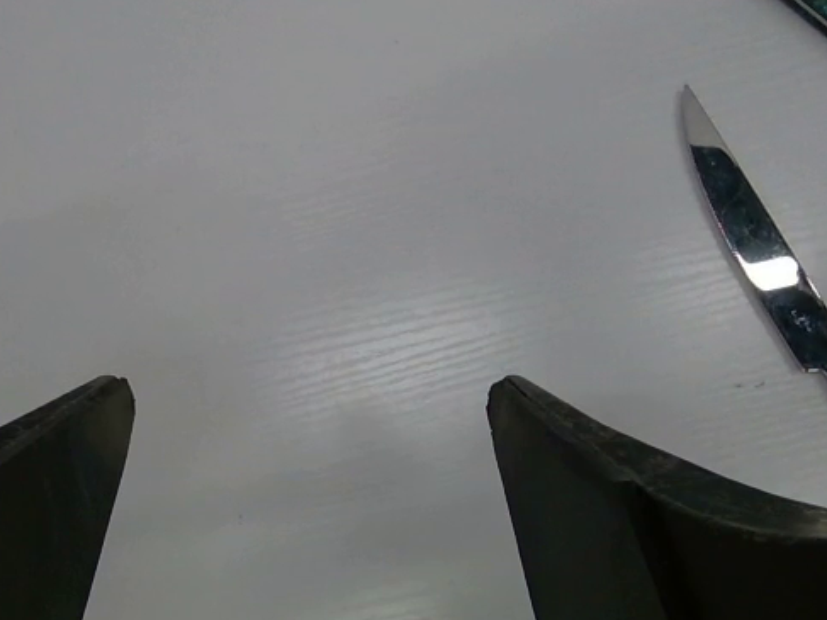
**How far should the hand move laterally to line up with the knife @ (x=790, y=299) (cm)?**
16.8 to the right

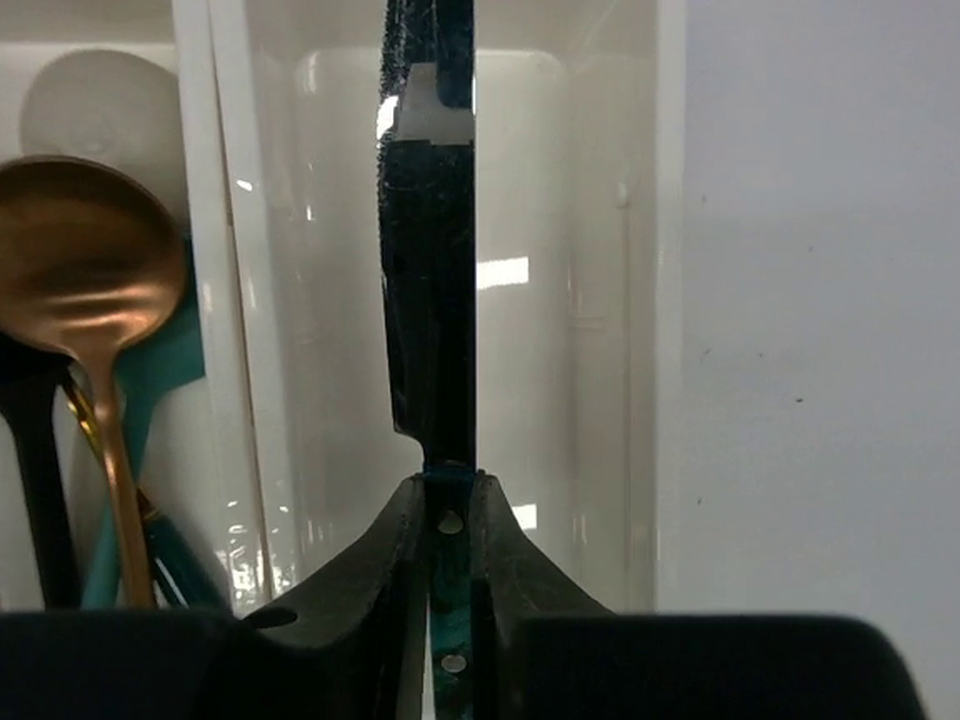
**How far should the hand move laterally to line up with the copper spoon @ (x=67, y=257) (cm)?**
8.9 to the left

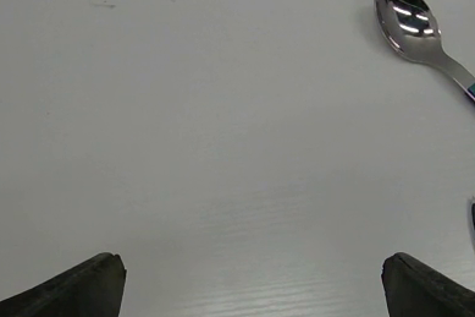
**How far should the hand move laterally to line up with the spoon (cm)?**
10.5 to the right

